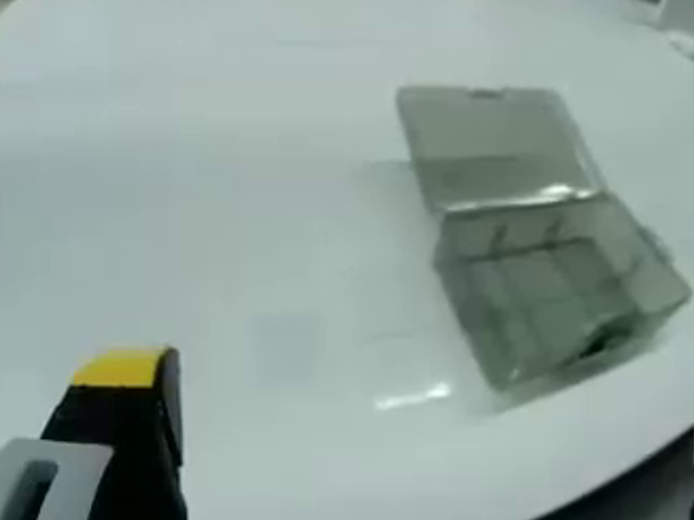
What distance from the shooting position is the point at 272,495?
0.714 feet

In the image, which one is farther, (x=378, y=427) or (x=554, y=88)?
(x=554, y=88)

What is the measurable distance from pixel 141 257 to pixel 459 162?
25.2 cm

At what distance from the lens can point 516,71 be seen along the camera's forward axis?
566 mm

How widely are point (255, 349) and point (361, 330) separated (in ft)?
0.226

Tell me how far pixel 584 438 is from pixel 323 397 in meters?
0.163

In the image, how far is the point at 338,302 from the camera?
303 mm

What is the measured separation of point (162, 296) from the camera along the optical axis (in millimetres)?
291

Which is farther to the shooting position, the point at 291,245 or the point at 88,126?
the point at 88,126

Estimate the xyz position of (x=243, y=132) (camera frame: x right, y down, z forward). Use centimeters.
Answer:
(-10.2, -11.7, 41.2)

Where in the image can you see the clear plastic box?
(552, 281)

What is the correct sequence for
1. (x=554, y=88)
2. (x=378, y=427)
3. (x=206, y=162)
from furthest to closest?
(x=554, y=88), (x=206, y=162), (x=378, y=427)

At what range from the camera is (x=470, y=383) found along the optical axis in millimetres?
269

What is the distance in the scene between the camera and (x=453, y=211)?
0.985 feet

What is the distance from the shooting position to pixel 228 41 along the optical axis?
1.758 ft

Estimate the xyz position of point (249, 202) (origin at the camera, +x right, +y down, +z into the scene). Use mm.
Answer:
(-79, -43, 354)

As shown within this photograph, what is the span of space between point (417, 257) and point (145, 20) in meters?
0.558

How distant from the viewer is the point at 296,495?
0.219 meters

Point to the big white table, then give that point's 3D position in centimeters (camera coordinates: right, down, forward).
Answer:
(160,143), at (-17.9, -10.0, 39.0)
